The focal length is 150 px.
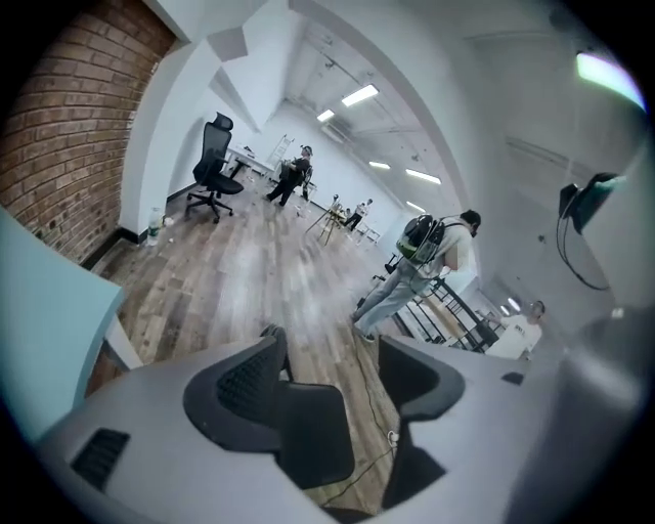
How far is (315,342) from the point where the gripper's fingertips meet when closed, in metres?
1.31

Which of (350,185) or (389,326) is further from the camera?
(350,185)

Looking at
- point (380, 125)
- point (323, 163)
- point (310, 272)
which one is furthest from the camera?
point (323, 163)

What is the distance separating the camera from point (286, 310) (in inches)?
52.66

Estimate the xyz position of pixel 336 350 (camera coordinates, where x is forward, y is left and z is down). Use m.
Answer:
(1.299, -0.089, 0.816)

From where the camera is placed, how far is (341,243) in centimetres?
440.0

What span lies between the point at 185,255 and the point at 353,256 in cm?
359.5

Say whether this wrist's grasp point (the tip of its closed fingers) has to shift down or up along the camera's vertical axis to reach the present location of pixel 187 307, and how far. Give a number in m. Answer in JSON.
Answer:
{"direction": "down", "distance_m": 0.251}

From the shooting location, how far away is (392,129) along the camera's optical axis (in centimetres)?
329.5

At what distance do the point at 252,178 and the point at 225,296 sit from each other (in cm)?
485.0

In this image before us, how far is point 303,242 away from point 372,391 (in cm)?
245.2

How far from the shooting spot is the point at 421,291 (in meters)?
1.37

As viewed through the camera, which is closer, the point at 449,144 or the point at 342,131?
the point at 449,144

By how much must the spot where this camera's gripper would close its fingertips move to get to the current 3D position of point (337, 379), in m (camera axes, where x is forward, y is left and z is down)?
(0.946, -0.078, 0.885)

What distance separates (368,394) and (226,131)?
329.4 centimetres

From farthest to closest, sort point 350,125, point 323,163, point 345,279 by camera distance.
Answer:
point 323,163
point 350,125
point 345,279

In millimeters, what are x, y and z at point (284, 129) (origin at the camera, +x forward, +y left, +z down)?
(4734, 1620, -5062)

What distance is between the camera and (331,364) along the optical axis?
1.14m

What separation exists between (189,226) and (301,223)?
8.409ft

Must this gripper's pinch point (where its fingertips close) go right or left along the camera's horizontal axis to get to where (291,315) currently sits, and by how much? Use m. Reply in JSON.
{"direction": "left", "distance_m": 0.325}

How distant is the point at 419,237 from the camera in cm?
118.3

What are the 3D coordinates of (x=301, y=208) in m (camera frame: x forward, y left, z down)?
(4.976, 0.837, -1.788)

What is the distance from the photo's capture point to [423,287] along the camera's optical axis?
52.98 inches

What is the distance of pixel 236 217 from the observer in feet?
6.77

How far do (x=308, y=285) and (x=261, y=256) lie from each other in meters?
0.66

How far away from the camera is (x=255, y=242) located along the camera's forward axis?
1886 millimetres
